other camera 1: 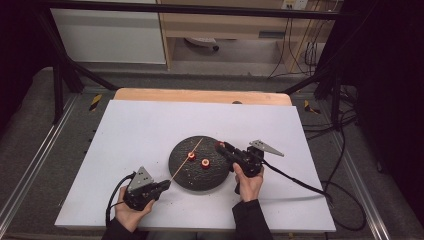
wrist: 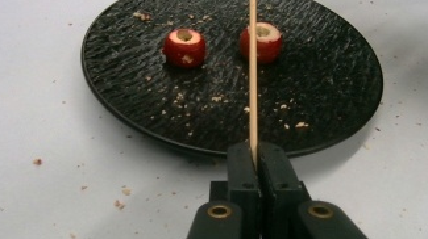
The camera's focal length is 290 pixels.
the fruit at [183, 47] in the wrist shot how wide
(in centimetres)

2.9

